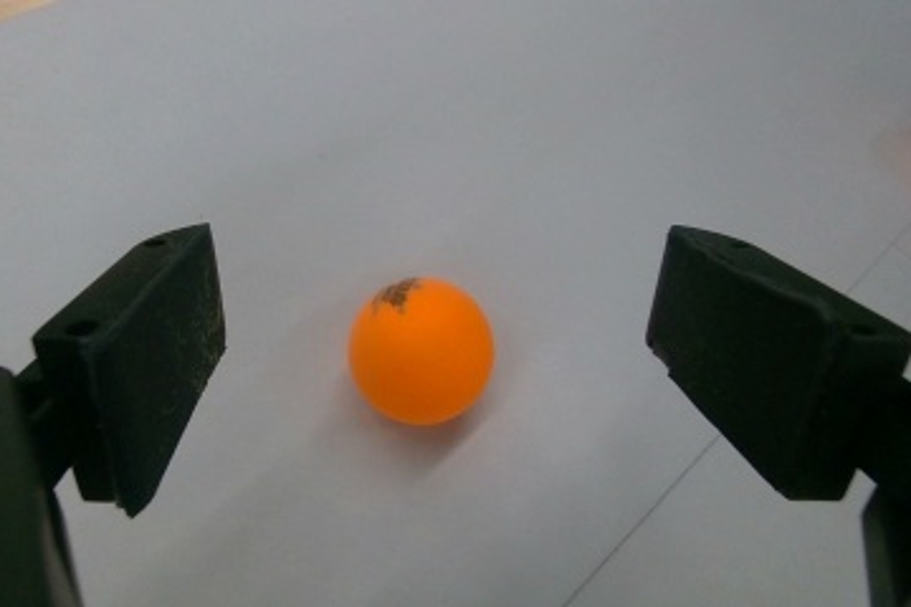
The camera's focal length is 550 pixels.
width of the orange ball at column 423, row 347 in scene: 4 cm
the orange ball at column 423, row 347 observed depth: 13 cm
